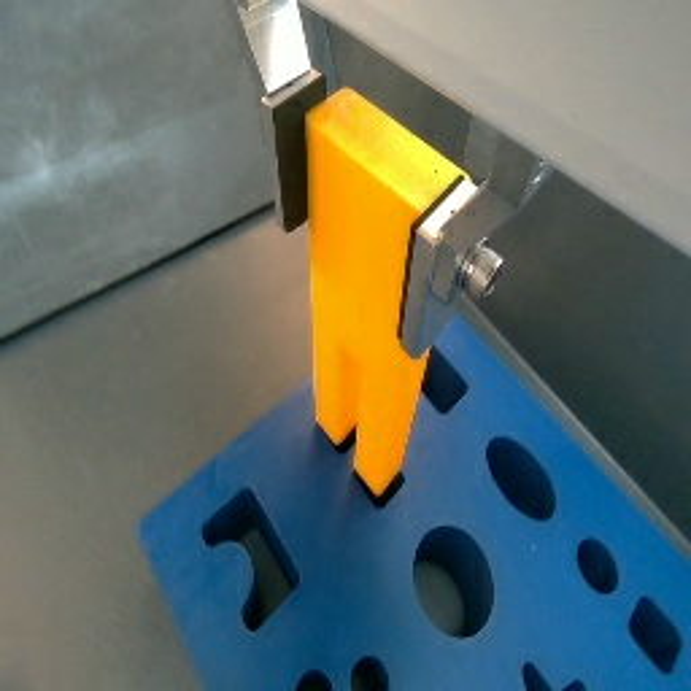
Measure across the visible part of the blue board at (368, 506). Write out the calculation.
Physical size ~ 27.5 cm
Endpoints: (157, 506), (635, 506)
Apparent size = 635 - 157 = 478 px
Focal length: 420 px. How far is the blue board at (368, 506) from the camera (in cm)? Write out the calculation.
Depth = focal length * physical size / apparent size = 420 * 27.5 / 478 = 24.2 cm
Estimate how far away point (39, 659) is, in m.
0.232
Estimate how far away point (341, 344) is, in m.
0.182
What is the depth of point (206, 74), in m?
0.386
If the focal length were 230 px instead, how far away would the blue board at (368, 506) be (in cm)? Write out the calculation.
Depth = focal length * physical size / apparent size = 230 * 27.5 / 478 = 13.2 cm
